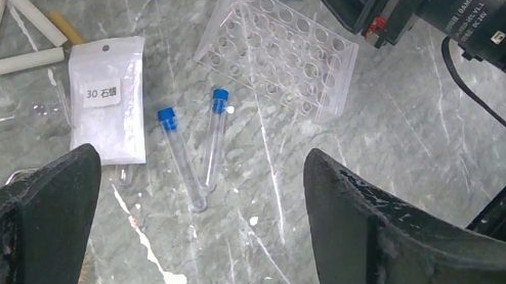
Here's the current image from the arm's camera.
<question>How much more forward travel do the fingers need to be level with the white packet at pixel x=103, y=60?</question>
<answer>5.9 in</answer>
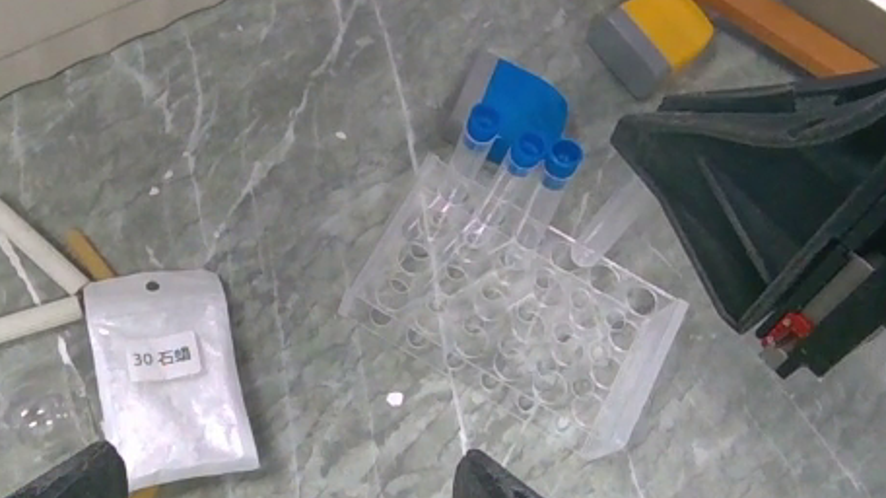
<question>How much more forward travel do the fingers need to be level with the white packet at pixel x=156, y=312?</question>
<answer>6.4 in</answer>
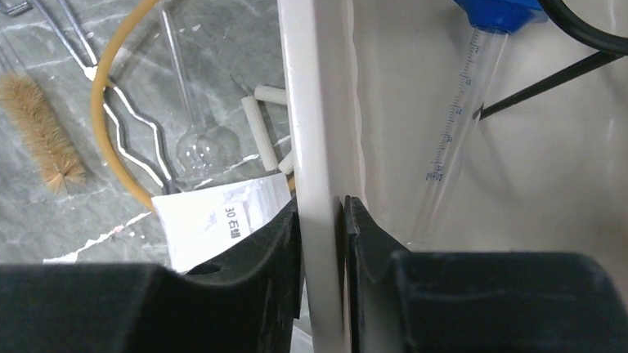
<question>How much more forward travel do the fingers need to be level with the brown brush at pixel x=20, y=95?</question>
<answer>4.7 in</answer>
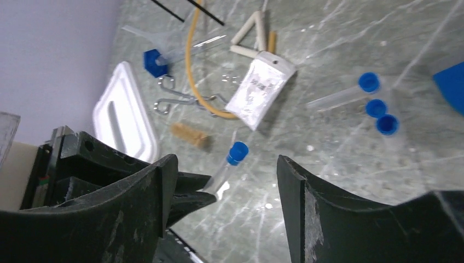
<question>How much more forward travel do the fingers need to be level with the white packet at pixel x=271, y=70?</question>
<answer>6.8 in</answer>
